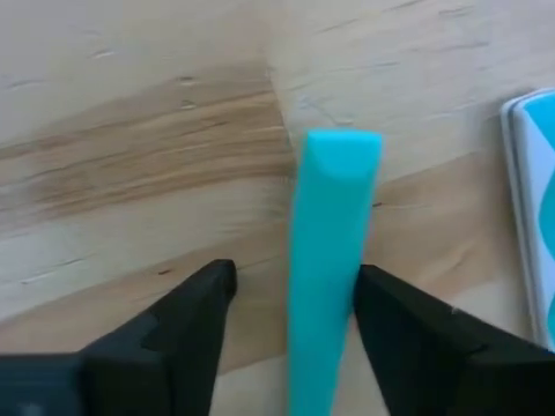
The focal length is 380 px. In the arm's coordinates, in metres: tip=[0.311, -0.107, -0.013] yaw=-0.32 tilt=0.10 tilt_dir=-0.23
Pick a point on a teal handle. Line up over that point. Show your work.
Teal handle: pixel (327, 254)
Going straight down, the gripper lands at: (289, 276)
Offset right in the picture ~ 0.008 m
Offset up in the picture ~ 0.010 m
Picture right, in the arm's axes = (cos(yaw), sin(yaw)) = (cos(-0.32), sin(-0.32)) = (0.949, -0.315)
Picture up, in the arm's axes = (-sin(yaw), cos(yaw)) = (0.315, 0.949)
Move = offset right * picture right + offset up * picture up = 0.008 * (0.949, -0.315) + 0.010 * (0.315, 0.949) = (0.011, 0.007) m
New position = tip + move = (0.311, -0.107) + (0.011, 0.007) = (0.322, -0.100) m
Distance to move = sqrt(0.011**2 + 0.007**2) = 0.013 m
Lined up before the move (within 0.02 m)? 0.013 < 0.02, so yes
